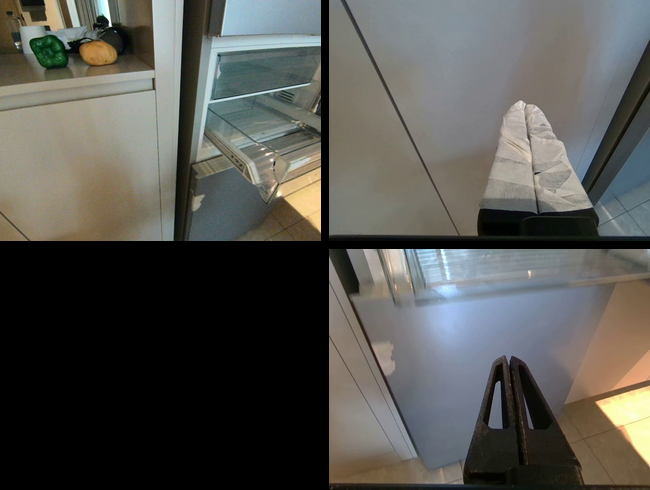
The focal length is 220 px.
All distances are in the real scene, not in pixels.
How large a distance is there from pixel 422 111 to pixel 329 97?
0.109m

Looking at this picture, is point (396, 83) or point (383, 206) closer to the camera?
point (396, 83)

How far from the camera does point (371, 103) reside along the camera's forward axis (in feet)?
0.986

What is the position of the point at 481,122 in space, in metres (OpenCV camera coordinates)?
(-0.013, 0.004, 0.362)

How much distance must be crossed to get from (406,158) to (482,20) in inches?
9.77

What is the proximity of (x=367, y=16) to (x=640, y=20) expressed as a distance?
42.8cm

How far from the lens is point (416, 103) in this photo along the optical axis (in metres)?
0.322

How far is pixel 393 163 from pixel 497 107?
200mm

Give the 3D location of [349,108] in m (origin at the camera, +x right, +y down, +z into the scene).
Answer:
(-0.181, -0.016, 0.295)

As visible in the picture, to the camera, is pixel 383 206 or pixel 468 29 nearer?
pixel 468 29

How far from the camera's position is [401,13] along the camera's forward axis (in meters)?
0.256

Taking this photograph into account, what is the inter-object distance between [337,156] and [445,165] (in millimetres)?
158

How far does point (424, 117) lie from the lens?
33.6cm

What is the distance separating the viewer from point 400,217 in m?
0.456

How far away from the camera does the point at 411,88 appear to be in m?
0.308

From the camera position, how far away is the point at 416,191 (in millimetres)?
424

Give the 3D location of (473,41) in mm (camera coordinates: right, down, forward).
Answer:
(-22, -108, 302)

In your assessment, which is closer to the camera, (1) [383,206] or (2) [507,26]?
(2) [507,26]

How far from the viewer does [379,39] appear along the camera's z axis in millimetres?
260

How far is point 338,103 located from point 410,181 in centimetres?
18.4

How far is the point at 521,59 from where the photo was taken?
12.63 inches
